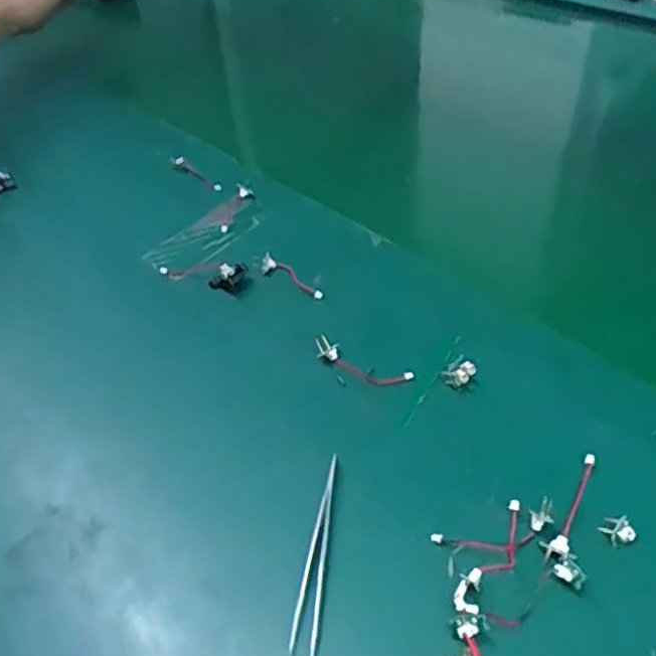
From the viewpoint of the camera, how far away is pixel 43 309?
0.764m

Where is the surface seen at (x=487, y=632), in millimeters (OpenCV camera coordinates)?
(67, 128, 281)

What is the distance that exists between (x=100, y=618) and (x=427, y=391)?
0.687ft

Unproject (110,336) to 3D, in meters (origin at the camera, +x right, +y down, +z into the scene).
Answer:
(-0.268, 0.011, 0.828)

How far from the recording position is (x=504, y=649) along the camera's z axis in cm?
27.7

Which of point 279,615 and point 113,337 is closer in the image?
point 279,615

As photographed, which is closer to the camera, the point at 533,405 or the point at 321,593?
the point at 321,593

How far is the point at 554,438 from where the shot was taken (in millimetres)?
362

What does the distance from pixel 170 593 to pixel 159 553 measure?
2.4 cm

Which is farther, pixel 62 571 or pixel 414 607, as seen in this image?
pixel 62 571

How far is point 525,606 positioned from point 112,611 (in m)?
0.187

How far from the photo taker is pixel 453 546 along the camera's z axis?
0.318 metres

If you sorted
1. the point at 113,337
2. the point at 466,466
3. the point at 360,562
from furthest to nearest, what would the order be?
the point at 113,337 → the point at 466,466 → the point at 360,562

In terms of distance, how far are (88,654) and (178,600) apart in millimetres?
44

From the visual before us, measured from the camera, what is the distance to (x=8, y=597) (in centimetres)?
32.0

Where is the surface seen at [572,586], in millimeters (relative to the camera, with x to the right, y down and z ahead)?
(107, 113, 296)

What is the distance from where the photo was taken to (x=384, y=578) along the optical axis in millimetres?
308

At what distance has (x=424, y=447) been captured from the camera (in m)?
0.367

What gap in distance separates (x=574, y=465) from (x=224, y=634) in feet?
0.625

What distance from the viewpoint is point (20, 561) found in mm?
333

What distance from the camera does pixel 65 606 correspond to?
12.28 inches

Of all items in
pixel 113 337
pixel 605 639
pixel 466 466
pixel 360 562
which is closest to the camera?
pixel 605 639

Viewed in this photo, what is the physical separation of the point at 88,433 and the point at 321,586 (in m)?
0.629
